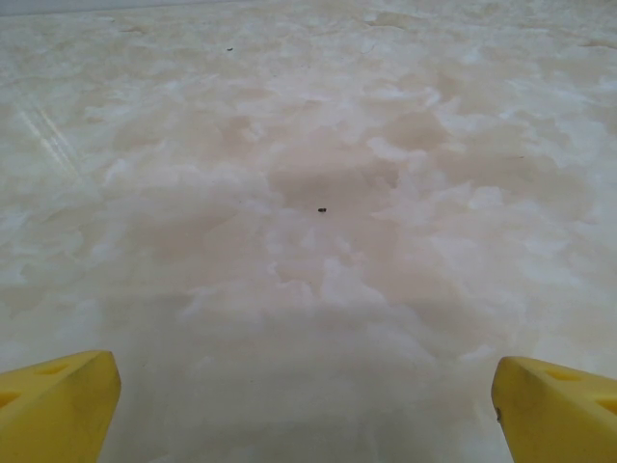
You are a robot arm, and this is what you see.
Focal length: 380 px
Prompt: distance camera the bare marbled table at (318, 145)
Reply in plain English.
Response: Measured from the camera, the bare marbled table at (318, 145) is 22.5 cm away.

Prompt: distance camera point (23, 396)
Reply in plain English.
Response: Measured from the camera, point (23, 396) is 6.9 cm away.

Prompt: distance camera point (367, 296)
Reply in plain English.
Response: Measured from the camera, point (367, 296) is 16.5 cm away.

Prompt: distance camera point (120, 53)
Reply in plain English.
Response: Measured from the camera, point (120, 53) is 30.2 cm away.

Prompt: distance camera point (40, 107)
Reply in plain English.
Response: Measured from the camera, point (40, 107) is 26.2 cm away.

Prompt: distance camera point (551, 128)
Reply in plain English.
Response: Measured from the camera, point (551, 128) is 22.6 cm away.

